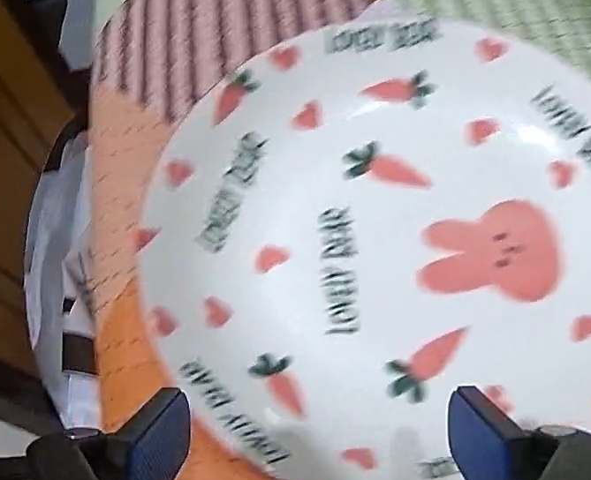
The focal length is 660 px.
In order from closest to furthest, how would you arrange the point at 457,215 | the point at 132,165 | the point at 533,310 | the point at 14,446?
the point at 533,310
the point at 457,215
the point at 132,165
the point at 14,446

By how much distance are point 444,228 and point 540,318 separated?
0.051 m

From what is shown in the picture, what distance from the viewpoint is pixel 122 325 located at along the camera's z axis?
0.256 m

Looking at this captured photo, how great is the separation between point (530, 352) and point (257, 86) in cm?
15.1

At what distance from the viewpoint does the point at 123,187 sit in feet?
0.932

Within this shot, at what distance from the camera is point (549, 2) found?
31.8 centimetres

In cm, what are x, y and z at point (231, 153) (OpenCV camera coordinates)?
(-2.6, -3.5, 26.4)

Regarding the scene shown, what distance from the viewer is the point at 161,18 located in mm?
332

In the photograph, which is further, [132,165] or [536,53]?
[132,165]

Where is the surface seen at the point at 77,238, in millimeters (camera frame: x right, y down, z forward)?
(-209, -2, 610)

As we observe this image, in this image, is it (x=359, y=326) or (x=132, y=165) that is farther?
(x=132, y=165)

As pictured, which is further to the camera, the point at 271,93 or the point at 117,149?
the point at 117,149

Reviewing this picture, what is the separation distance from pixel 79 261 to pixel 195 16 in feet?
1.098

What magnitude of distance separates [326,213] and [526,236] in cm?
7.9

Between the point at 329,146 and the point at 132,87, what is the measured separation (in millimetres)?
107

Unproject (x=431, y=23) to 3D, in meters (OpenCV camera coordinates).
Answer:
(0.058, -0.094, 0.270)

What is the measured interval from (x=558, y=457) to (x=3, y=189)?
0.559 m

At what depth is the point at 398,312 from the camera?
0.784ft

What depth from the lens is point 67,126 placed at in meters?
0.656

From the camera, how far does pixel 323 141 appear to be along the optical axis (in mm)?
275

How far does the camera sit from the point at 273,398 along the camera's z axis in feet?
0.729

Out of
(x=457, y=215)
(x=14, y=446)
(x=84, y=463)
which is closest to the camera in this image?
(x=84, y=463)

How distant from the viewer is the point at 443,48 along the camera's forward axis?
0.889 feet
